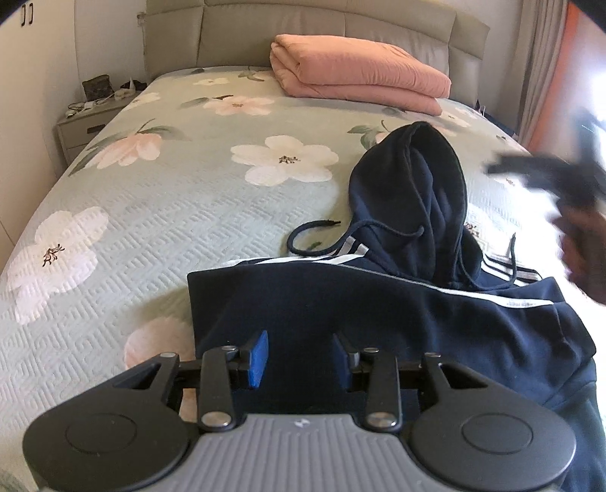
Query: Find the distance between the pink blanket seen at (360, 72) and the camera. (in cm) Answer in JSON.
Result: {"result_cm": 73.1}
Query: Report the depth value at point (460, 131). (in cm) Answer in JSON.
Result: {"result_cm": 83.6}
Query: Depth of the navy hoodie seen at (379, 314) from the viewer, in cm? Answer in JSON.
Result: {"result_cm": 22.9}
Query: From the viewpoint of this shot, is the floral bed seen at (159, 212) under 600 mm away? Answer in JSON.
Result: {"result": true}
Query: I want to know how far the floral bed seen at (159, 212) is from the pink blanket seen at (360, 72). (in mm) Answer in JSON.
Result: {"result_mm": 768}
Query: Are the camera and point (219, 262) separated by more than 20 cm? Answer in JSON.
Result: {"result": true}
